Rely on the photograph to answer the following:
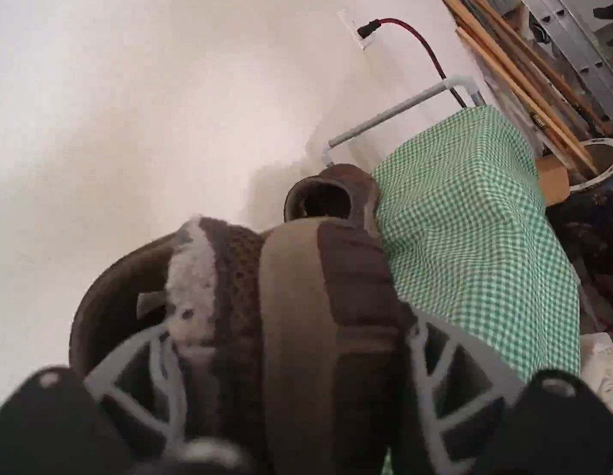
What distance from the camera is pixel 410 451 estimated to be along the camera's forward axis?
82mm

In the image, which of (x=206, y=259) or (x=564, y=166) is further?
(x=564, y=166)

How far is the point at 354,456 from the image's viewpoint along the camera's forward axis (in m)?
0.10

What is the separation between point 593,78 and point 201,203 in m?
2.02

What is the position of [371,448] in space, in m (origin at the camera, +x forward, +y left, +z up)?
(0.103, -0.016, -0.052)

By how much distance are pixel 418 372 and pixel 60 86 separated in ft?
1.73

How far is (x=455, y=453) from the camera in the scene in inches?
3.07

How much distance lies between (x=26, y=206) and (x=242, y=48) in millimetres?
448

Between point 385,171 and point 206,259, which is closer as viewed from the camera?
point 206,259

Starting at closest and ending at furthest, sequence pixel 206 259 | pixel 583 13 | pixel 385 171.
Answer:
pixel 206 259 → pixel 385 171 → pixel 583 13

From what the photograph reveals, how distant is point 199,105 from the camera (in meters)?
0.59

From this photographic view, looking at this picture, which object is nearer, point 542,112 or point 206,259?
point 206,259

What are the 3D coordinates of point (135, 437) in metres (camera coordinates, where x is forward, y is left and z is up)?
(0.077, 0.032, -0.038)

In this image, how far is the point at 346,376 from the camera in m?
0.10

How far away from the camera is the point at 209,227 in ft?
0.36

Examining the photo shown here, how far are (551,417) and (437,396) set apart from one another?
25 millimetres

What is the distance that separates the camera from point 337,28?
3.033 feet

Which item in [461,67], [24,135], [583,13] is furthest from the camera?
[583,13]

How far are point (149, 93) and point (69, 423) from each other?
55.2 cm

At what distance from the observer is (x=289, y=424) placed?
0.10 m

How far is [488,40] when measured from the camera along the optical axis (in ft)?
5.03

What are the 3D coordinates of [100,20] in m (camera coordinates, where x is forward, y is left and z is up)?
(0.512, 0.281, 0.291)

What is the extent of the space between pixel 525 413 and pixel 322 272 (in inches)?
2.07
